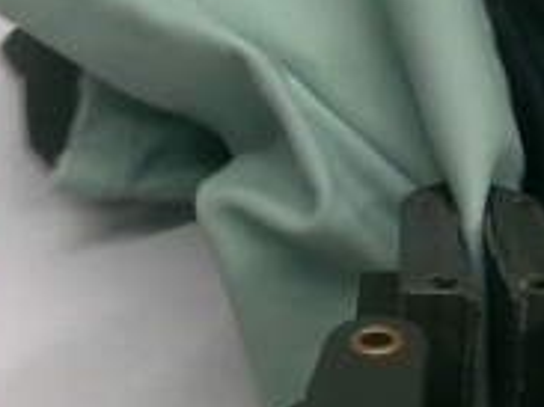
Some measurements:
Of the green cloth seen at (x=286, y=25) and the spot at pixel (x=34, y=242), which lies nearer to the camera? Answer: The green cloth seen at (x=286, y=25)
How far from the camera would you say the spot at pixel (x=536, y=34) is? Roughly is fine. Answer: 146 mm
Of the spot at pixel (x=194, y=135) and the spot at pixel (x=156, y=63), which one is farther from the camera? Answer: The spot at pixel (x=194, y=135)
Estimate the camera's range to the spot at pixel (x=292, y=22). Roughly is fine. Answer: 119 mm
